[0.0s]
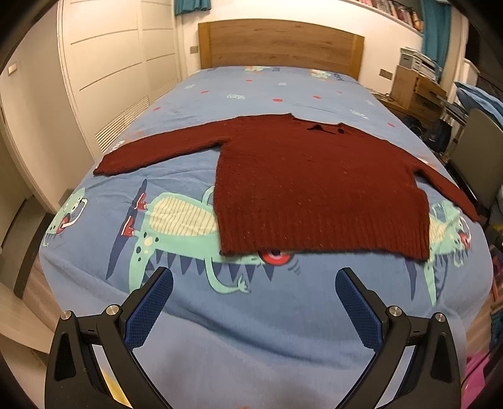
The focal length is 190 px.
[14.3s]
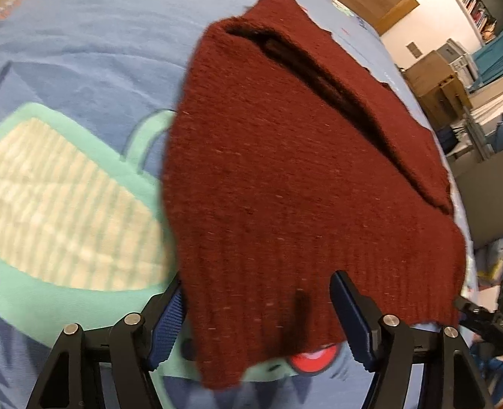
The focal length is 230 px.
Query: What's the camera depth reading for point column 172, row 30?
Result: 7.8 inches
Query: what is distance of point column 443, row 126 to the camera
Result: 57.4 inches
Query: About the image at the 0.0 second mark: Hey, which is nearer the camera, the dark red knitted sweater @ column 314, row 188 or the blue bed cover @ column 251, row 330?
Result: the blue bed cover
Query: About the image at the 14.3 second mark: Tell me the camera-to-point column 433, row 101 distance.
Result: 51.3 inches
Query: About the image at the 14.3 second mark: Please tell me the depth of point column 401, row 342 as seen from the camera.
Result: 2.2 inches
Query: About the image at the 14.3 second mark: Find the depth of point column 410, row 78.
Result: 56.2 inches
